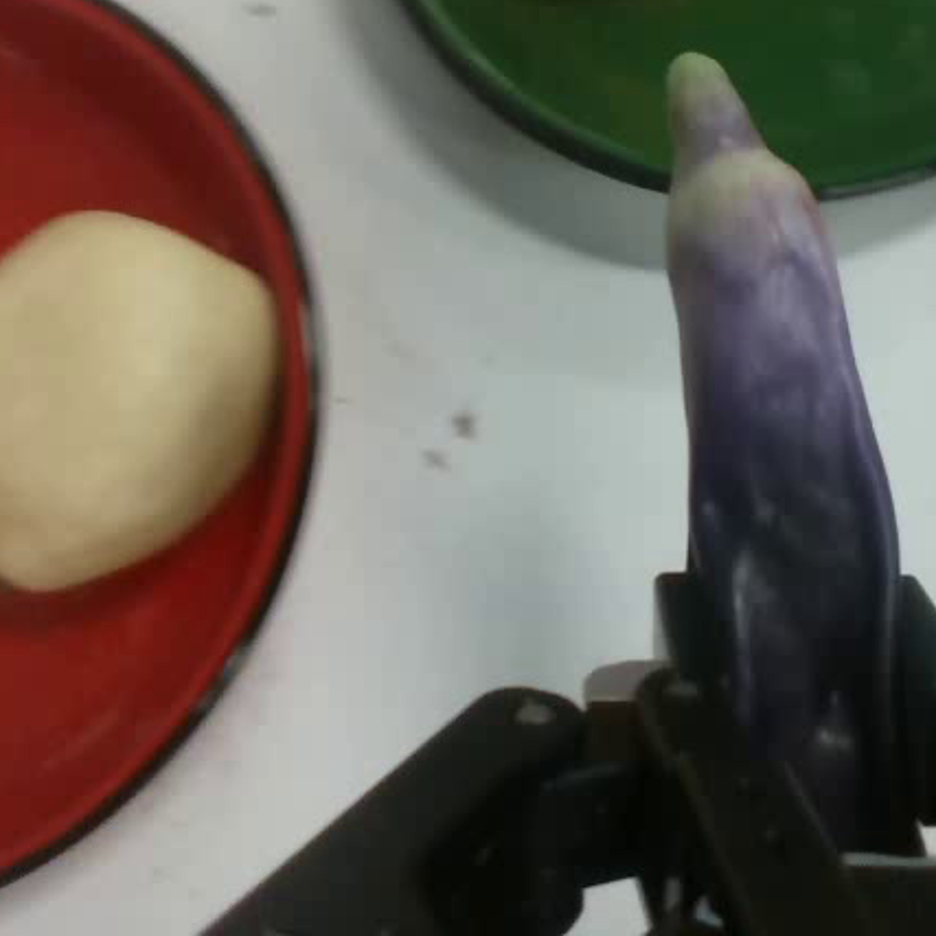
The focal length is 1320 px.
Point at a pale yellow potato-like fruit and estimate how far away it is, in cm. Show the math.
Position in the image: (95, 400)
Edge pixels: (1, 588), (179, 233)
Size in the image = √((179 − 1)² + (588 − 233)²) = 397 px
Physical size ≈ 8.9 cm
Depth = focal length × physical size ÷ size in the image = 1320 × 8.9 ÷ 397 = 29.6 cm
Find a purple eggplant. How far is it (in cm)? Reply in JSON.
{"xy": [781, 424], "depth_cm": 16.0}
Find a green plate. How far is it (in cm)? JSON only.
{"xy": [906, 60], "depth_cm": 34.5}
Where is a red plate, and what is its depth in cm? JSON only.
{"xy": [27, 763], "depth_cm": 33.0}
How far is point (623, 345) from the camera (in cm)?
34.5
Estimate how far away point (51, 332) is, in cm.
28.8
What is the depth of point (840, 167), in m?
0.327
